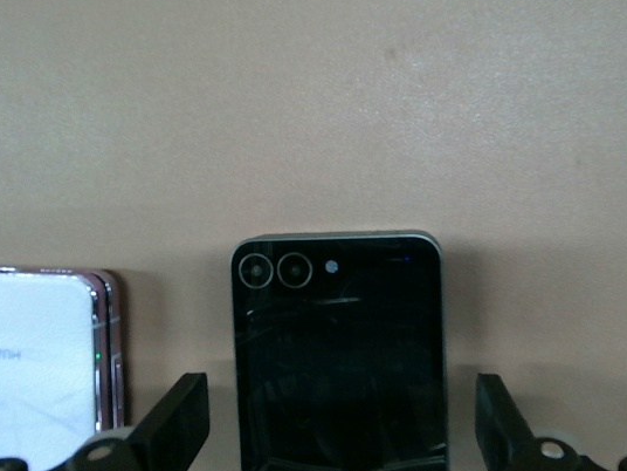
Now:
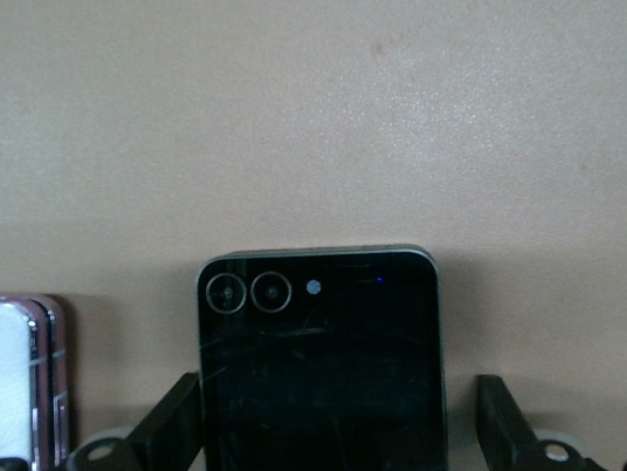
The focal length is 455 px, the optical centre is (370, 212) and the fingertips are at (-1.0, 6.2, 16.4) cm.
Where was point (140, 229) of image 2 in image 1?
[182, 213]
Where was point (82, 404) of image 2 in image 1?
[133, 363]
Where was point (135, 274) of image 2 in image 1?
[177, 253]
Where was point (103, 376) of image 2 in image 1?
[151, 340]
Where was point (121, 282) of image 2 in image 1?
[165, 260]
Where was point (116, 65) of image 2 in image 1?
[160, 69]
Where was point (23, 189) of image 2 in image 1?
[82, 178]
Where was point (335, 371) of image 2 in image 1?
[349, 340]
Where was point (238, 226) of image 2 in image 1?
[265, 212]
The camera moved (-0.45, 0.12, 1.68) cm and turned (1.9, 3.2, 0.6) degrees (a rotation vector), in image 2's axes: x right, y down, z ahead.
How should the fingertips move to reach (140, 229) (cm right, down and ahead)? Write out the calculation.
In image 1: (182, 213)
Lens distortion: small
With the camera's turn undone = (182, 213) rotated by (-1.9, -3.2, -0.6) degrees = (151, 230)
Shift in x = 151 - 140 = 11 px
Pixels from centre = 151 - 370 = -219 px
Depth = (focal length · move right - pixels from centre · move ahead) / shift = (455 · (-0.45) - (-219) · 1.68) / 11 = (-204.75 - (-367.92)) / 11 = 163.17 / 11 = 14.8 cm
Right of the camera = (x - centre x) · depth / focal length = (140 - 370) · 14.8 / 455 = -7.5 cm
Down from the camera = (y - centre y) · depth / focal length = (229 - 212) · 14.8 / 455 = 0.6 cm
From the fingertips = (right, down, depth) - fingertips = (-7.5, 0.6, 14.8) - (-1.0, 6.2, 16.4) = (-6.5, -5.6, -1.6) cm
Would the fingertips close on that exact spot? no
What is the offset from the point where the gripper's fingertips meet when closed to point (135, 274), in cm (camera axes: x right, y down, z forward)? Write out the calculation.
In image 1: (177, 253)
Lens distortion: small
With the camera's turn undone = (177, 253) rotated by (-1.9, -3.2, -0.6) degrees = (146, 272)
Shift in x = 146 - 135 = 11 px
Pixels from centre = 146 - 370 = -224 px
Depth = (focal length · move right - pixels from centre · move ahead) / shift = (455 · (-0.45) - (-224) · 1.68) / 11 = (-204.75 - (-376.32)) / 11 = 171.57 / 11 = 15.6 cm
Right of the camera = (x - centre x) · depth / focal length = (135 - 370) · 15.6 / 455 = -8.1 cm
Down from the camera = (y - centre y) · depth / focal length = (274 - 212) · 15.6 / 455 = 2.1 cm
From the fingertips = (right, down, depth) - fingertips = (-8.1, 2.1, 15.6) - (-1.0, 6.2, 16.4) = (-7.1, -4.1, -0.8) cm
Would the fingertips close on that exact spot? no
